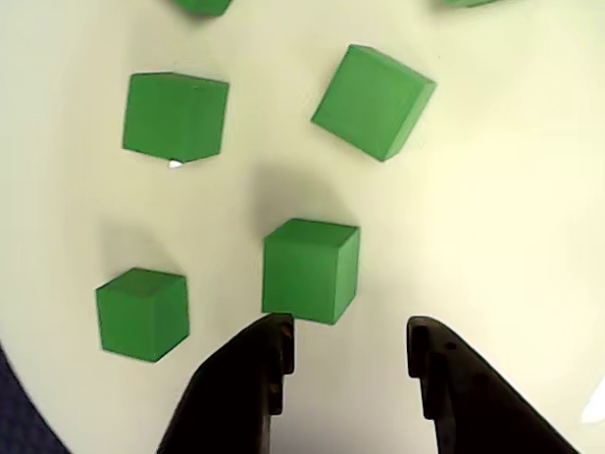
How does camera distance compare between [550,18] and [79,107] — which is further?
[79,107]

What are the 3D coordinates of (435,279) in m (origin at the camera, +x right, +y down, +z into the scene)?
(0.039, 0.016, 0.156)

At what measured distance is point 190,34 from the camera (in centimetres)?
16.2

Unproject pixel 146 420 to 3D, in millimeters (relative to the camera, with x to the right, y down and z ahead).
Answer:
(-64, 77, 195)

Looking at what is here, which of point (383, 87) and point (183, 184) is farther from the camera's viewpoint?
point (183, 184)

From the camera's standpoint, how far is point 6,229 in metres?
0.191

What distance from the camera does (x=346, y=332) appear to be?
169mm

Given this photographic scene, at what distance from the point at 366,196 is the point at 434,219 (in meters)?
0.021

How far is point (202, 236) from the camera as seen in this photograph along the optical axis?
17.5 cm

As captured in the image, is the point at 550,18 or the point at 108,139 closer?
the point at 550,18

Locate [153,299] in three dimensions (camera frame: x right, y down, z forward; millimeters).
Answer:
(-45, 22, 156)

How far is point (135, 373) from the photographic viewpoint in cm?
19.2

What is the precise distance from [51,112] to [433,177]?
0.470 ft

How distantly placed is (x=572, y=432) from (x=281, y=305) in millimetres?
107

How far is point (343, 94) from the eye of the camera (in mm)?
129

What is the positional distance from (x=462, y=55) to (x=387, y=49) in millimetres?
22

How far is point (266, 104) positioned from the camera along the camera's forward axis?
160 mm

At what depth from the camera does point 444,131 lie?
0.147 meters

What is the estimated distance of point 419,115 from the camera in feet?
0.462

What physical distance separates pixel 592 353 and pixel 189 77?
5.76 inches

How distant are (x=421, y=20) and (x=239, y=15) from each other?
5.5cm
